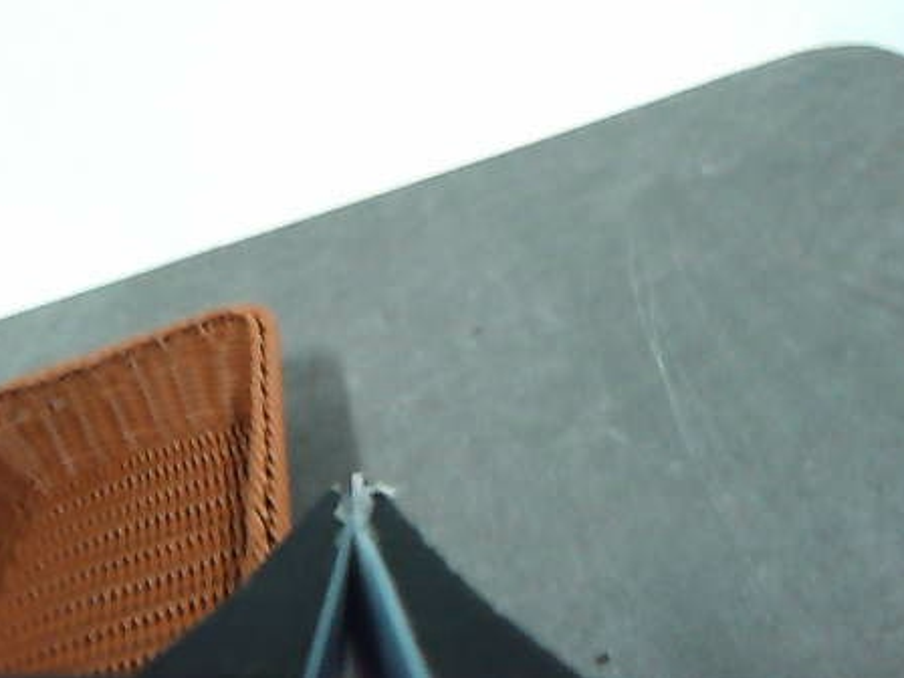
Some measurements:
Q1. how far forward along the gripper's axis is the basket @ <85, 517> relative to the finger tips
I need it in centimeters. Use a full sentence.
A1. Along the tool axis, the basket @ <85, 517> sits beyond the tool tip by 28.9 cm.

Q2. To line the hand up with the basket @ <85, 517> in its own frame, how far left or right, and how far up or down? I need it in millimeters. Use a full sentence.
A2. To line the gripper up with the basket @ <85, 517> in its own frame, it should move 142 mm to the left and 187 mm down.

